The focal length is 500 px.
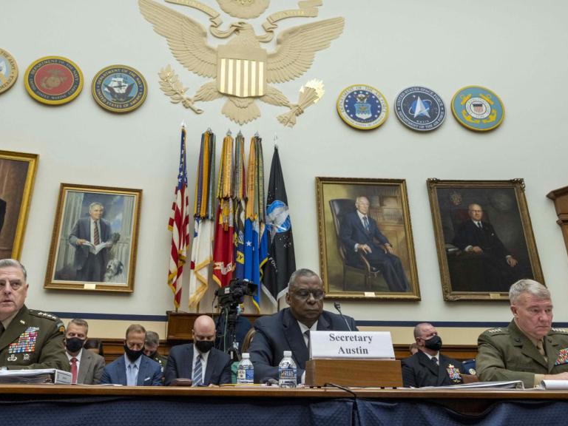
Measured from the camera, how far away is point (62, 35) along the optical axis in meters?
6.71

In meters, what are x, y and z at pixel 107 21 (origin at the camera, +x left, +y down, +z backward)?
(2.52, -2.73, -6.94)

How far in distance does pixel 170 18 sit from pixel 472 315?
581 cm

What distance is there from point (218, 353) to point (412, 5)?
637 centimetres

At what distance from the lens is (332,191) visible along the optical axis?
6690 mm

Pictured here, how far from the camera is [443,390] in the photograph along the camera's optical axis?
200 centimetres

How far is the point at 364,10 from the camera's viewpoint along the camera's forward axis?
787cm

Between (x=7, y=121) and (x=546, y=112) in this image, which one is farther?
(x=546, y=112)

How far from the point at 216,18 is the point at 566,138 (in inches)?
210

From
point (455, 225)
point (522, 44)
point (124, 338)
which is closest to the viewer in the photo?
point (124, 338)

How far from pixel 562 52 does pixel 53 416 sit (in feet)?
28.5

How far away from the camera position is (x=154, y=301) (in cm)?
584

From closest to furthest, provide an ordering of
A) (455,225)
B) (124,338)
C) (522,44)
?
(124,338) < (455,225) < (522,44)

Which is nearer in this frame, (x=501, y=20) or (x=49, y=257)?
(x=49, y=257)

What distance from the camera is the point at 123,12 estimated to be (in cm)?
704

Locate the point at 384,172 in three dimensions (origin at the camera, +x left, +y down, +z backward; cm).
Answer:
(-136, -55, -694)

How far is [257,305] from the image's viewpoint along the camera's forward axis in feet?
19.8

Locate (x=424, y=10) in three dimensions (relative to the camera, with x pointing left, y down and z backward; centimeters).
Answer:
(-221, -320, -805)

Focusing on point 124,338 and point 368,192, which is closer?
point 124,338

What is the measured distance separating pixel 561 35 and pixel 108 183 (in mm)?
7228

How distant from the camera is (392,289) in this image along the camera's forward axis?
631cm

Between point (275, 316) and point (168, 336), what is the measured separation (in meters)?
2.58

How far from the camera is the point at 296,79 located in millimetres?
7263
